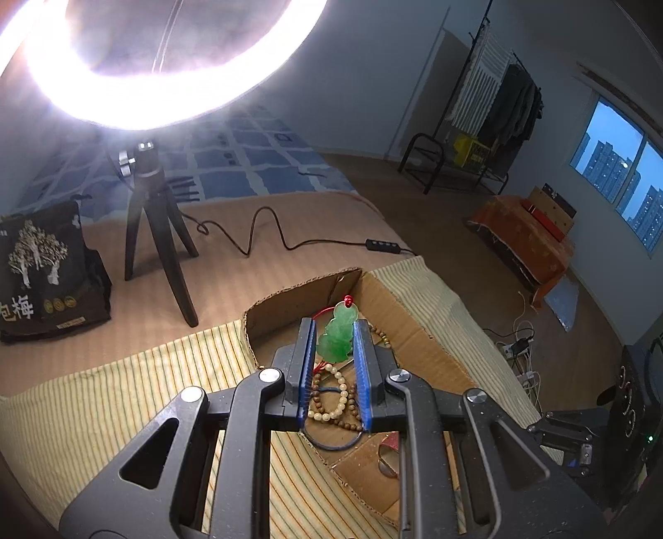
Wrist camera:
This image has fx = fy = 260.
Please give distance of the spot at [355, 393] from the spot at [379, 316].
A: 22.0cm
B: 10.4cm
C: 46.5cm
B
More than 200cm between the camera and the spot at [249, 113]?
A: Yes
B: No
B
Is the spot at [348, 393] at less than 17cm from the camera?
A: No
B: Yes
A
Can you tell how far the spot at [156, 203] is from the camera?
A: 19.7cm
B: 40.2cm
A
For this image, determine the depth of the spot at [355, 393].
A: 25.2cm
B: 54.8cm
A
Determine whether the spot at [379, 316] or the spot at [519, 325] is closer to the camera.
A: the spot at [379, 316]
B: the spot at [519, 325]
A
